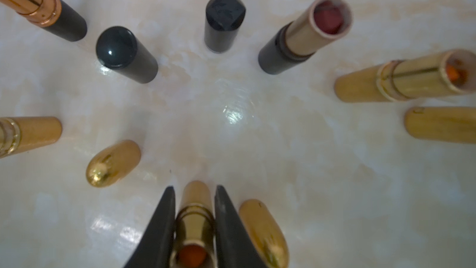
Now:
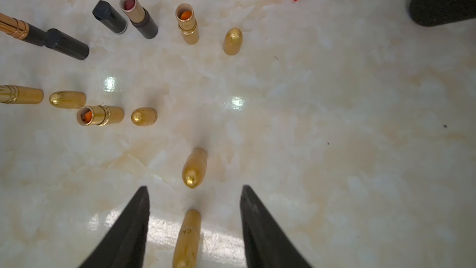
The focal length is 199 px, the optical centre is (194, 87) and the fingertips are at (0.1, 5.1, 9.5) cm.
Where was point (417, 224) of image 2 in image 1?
out of view
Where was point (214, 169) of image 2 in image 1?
out of view
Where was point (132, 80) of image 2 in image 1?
[231, 142]
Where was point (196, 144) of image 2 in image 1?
out of view
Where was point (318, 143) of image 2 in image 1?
out of view
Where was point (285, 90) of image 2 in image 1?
out of view
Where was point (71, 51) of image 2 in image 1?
[135, 73]
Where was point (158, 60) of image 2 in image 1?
[282, 117]
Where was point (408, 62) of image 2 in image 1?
out of view
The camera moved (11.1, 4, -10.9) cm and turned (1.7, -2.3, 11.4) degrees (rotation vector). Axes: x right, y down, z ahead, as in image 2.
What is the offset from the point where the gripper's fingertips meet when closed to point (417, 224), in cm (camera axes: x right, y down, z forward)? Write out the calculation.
Match in image 1: out of view, so can't triangulate
Depth by eye ≈ 19.2 cm
Right of the camera ≈ 21.6 cm
Down from the camera ≈ 12.4 cm
Offset = (right, down, depth) - fingertips = (21.6, 12.4, 19.2) - (0.1, 5.1, 9.5) = (21.5, 7.3, 9.7) cm
Would the fingertips close on that exact spot? no
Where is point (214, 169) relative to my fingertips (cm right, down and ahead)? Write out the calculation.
Match in image 1: out of view, so can't triangulate
Depth by eye ≈ 21.7 cm
Right of the camera ≈ 2.3 cm
Down from the camera ≈ 8.3 cm
Offset = (right, down, depth) - fingertips = (2.3, 8.3, 21.7) - (0.1, 5.1, 9.5) = (2.2, 3.2, 12.2) cm
Would the fingertips close on that exact spot? no
